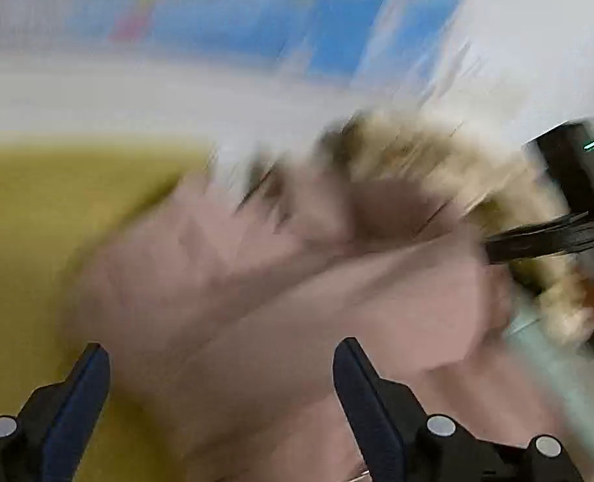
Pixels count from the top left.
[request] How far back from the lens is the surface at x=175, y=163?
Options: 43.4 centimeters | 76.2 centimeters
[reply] 43.4 centimeters
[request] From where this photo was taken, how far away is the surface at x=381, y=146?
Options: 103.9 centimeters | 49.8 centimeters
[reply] 49.8 centimeters
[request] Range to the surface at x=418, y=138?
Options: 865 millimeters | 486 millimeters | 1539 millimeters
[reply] 486 millimeters
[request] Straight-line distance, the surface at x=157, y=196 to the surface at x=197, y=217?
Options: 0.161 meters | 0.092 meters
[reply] 0.092 meters
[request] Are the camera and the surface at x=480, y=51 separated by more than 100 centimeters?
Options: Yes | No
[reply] No
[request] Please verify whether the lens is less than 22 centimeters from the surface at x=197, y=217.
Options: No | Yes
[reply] No
